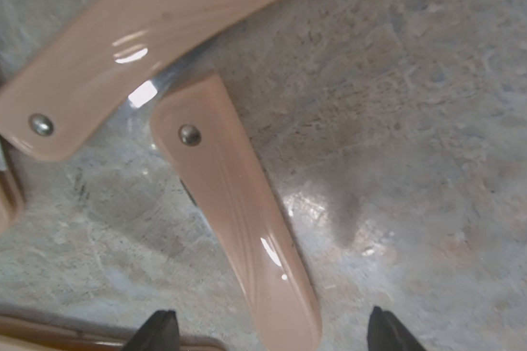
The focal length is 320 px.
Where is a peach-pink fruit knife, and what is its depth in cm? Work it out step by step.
Pixel: (240, 216)
Endpoints: (215, 235), (280, 204)
Span in pixels = sqrt((280 - 215)^2 + (235 - 204)^2) = 72 px
Actual span: about 2.1 cm
Depth = focal length * actual span / span in pixels = 320 * 2.1 / 72 = 9.3 cm
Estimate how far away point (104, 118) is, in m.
0.080
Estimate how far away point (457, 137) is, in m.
0.089
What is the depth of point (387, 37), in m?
0.078
